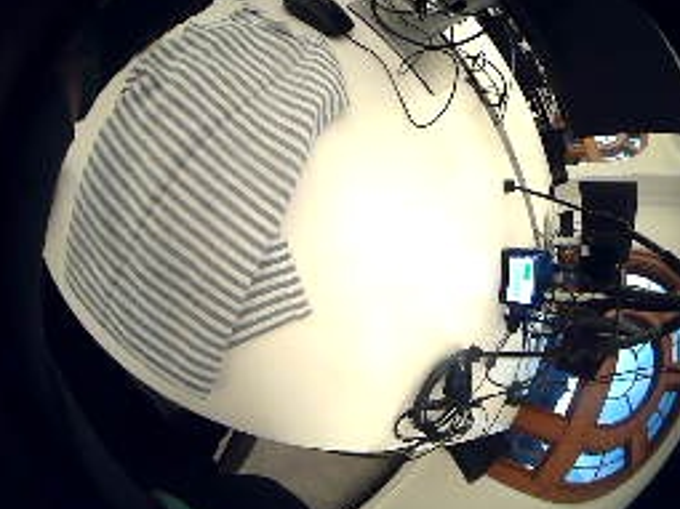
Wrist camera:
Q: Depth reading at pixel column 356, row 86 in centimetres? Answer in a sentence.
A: Along the camera's viewing axis, pixel column 356, row 86 is 20.1 cm out.
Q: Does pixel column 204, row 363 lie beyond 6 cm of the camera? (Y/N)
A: Y.
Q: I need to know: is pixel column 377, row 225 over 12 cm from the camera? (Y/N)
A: Y.
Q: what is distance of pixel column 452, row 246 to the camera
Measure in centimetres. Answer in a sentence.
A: The depth of pixel column 452, row 246 is 28.6 cm.
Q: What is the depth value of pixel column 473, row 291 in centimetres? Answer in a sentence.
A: Pixel column 473, row 291 has a depth from the camera of 32.0 cm.
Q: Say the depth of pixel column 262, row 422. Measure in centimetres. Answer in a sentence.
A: Pixel column 262, row 422 lies at roughly 16.8 cm from the camera.
